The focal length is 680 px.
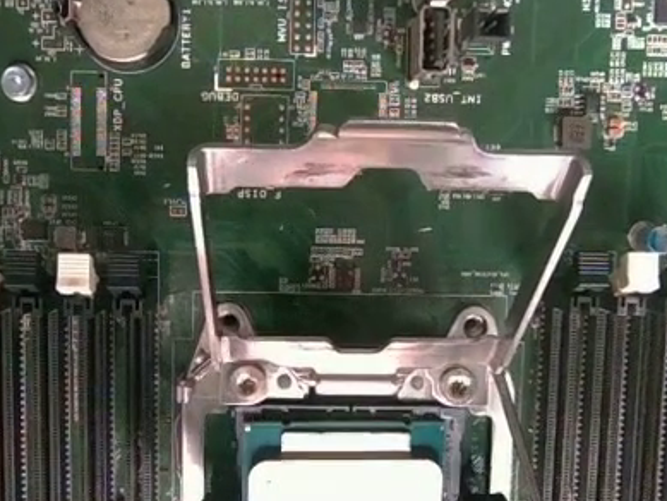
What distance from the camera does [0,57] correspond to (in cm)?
14.8

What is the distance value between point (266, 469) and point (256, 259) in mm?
46

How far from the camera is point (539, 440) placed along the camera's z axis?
0.16 metres

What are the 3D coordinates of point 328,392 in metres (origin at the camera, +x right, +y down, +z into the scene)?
(-0.001, 0.032, 0.152)

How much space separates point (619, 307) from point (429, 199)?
0.156 feet

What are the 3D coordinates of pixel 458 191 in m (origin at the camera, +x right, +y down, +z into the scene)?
(0.029, -0.014, 0.157)

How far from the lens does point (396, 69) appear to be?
15.5cm

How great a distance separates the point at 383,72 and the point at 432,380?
2.76 inches

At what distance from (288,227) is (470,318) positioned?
47 millimetres

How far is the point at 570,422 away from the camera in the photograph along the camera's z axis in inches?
6.29

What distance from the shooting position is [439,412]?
15.5 centimetres

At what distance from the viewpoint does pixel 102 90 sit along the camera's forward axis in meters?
0.15

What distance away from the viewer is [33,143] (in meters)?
0.15

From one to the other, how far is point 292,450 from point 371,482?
18mm

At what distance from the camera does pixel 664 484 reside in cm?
16.0

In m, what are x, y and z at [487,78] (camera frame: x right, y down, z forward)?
(0.035, -0.039, 0.156)

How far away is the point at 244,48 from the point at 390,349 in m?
0.07

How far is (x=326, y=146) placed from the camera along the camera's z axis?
0.323 ft
